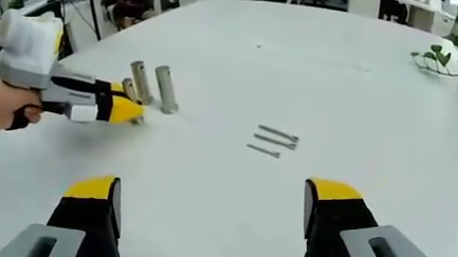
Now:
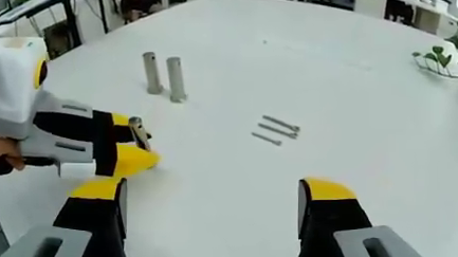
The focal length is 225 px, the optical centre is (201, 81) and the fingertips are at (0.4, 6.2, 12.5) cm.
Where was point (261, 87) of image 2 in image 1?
[256, 94]
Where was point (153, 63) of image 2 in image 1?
[142, 73]
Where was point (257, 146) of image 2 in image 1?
[253, 157]
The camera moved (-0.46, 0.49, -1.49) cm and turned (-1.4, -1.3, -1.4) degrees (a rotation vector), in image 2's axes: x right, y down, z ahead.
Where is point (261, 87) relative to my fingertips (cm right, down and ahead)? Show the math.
In image 1: (256, 94)
Lens distortion: small
Without the rotation = (256, 94) rotated by (1.4, 1.3, 1.4) degrees = (261, 90)
Disparity in y = 90 - 87 = 3 px, too small to triangulate
Estimated depth ≈ 34.7 cm
Right of the camera ≈ 9.5 cm
Down from the camera ≈ 0.9 cm
Offset = (right, down, depth) - fingertips = (9.5, 0.9, 34.7) - (0.4, 6.2, 12.5) = (9.1, -5.3, 22.2) cm
Would the fingertips close on that exact spot? no
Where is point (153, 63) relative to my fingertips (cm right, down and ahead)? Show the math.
In image 1: (142, 73)
Lens distortion: small
Without the rotation = (142, 73) rotated by (1.4, 1.3, 1.4) degrees = (148, 66)
Disparity in x = 148 - 153 = -5 px, too small to triangulate
Estimated depth ≈ 33.0 cm
Right of the camera = (x - centre x) * depth / focal length = (153 - 201) * 33.0 / 225 = -7.0 cm
Down from the camera = (y - centre y) * depth / focal length = (63 - 81) * 33.0 / 225 = -2.6 cm
Offset = (right, down, depth) - fingertips = (-7.0, -2.6, 33.0) - (0.4, 6.2, 12.5) = (-7.4, -8.8, 20.5) cm
Would the fingertips close on that exact spot? no
